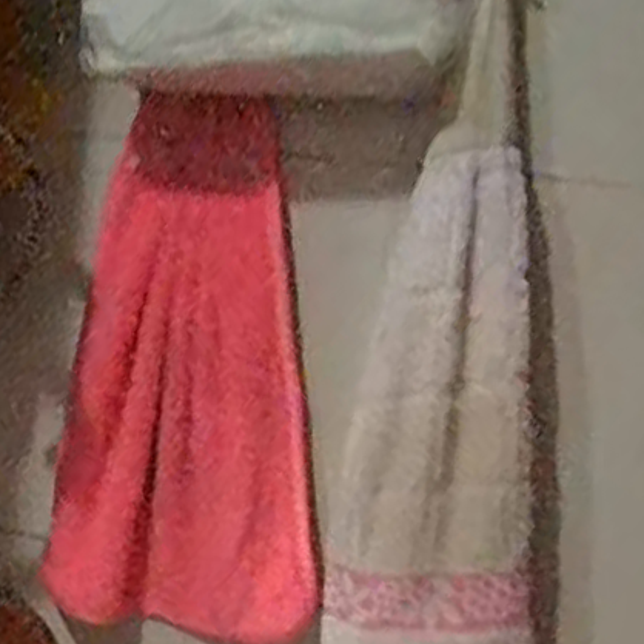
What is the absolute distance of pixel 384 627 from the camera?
64.5 centimetres

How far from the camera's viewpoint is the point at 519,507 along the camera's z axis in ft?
2.056

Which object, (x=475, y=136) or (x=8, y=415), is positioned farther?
(x=8, y=415)

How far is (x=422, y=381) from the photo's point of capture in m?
0.618

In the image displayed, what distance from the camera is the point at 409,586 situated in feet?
2.093

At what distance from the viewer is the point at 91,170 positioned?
694 millimetres

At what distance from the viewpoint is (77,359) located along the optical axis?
73.3 cm

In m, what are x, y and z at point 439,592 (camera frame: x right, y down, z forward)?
(0.068, 0.157, 0.634)

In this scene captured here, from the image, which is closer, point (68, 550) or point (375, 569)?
point (375, 569)

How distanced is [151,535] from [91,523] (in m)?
0.047

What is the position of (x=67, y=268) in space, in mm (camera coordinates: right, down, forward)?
(-169, -35, 716)

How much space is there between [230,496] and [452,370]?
184 millimetres

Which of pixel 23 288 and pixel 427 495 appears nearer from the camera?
pixel 427 495

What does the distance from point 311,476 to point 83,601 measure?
21.1 centimetres

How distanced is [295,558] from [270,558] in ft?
0.061

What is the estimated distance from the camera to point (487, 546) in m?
0.629

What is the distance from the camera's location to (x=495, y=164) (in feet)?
2.059

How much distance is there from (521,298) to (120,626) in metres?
0.366

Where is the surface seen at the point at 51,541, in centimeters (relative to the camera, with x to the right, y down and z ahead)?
(-19.4, 15.7, 76.3)

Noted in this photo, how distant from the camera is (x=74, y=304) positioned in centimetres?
72.4

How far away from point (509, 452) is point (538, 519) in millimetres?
45
